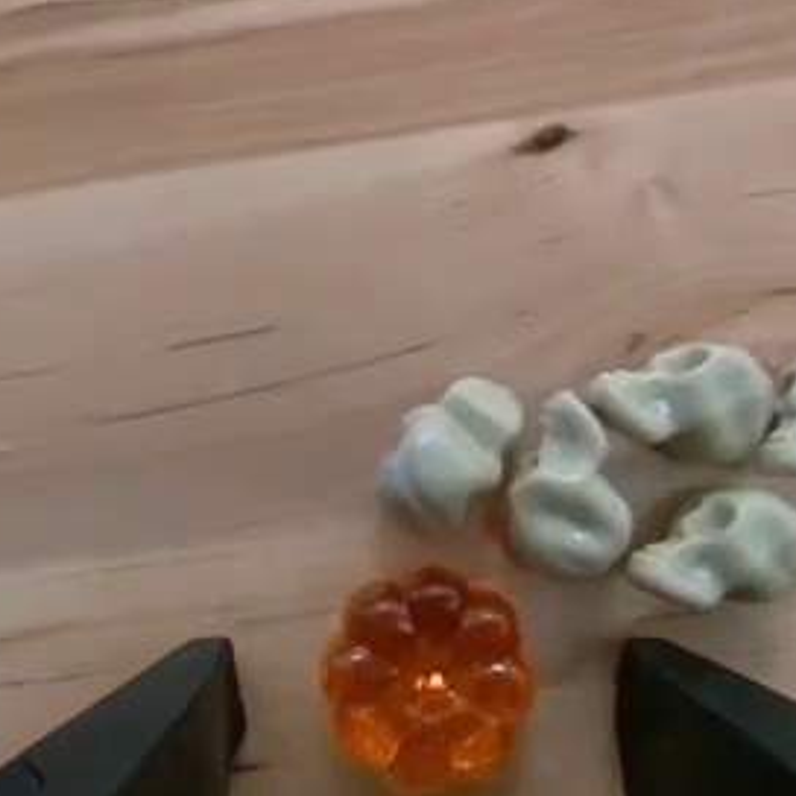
Question: How wide is the tiny orange pumpkin at pixel (422, 680) where the fingers would close on it? Answer in a sentence.
Answer: The tiny orange pumpkin at pixel (422, 680) is approximately 2.1 centimeters in width.

Question: What's the camera's distance to the tiny orange pumpkin at pixel (422, 680)? Answer in a sentence.
Answer: The camera is separated from the tiny orange pumpkin at pixel (422, 680) by 9.9 centimeters.

